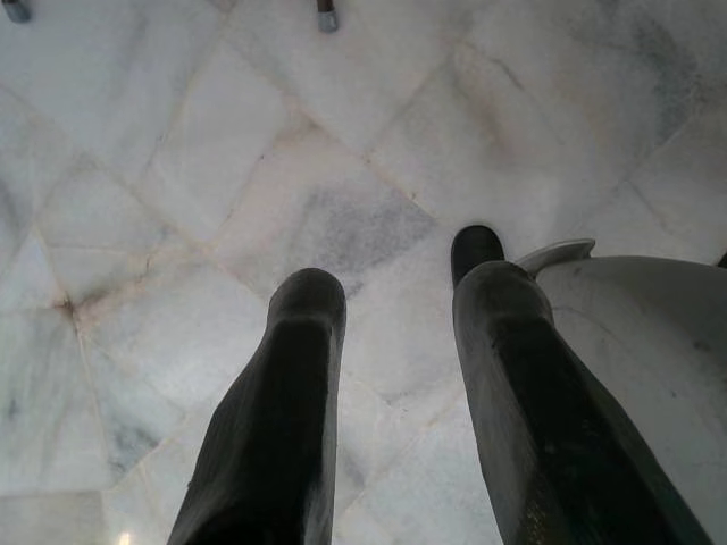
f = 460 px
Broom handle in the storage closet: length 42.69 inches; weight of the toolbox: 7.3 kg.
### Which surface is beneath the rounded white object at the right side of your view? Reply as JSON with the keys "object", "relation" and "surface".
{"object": "rounded white object", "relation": "above", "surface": "floor"}

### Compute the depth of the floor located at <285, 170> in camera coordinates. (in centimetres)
61.1 cm

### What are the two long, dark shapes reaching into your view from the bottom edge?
Your gripper's fingers

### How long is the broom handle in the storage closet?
42.69 inches

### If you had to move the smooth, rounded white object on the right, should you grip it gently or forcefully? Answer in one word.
Gently

